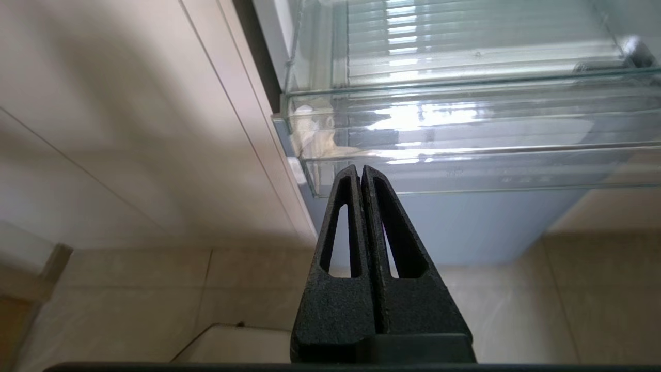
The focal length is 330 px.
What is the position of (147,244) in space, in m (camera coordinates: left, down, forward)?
(0.697, 0.219, 1.260)

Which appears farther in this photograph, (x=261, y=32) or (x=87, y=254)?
(x=87, y=254)

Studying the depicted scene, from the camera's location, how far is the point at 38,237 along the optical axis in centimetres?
118.2

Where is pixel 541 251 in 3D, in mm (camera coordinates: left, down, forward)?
(-709, 221, 1131)

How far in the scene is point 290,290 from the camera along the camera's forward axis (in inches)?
46.90

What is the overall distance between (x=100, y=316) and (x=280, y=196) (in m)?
0.919

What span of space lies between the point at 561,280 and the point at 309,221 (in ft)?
2.754

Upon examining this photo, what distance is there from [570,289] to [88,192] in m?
1.476

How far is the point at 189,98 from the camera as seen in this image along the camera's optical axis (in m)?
0.609

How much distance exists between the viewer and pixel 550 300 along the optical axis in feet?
3.473

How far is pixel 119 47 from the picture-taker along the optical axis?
1.701 ft

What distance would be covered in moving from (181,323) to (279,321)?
358 millimetres

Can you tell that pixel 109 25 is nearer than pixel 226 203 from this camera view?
Yes

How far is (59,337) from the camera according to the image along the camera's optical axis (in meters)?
1.238

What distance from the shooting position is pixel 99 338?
121.3 centimetres

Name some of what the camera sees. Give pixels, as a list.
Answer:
- drawer (465, 165)

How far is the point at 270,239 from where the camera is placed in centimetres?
117.8

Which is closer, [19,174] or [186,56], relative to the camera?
[186,56]
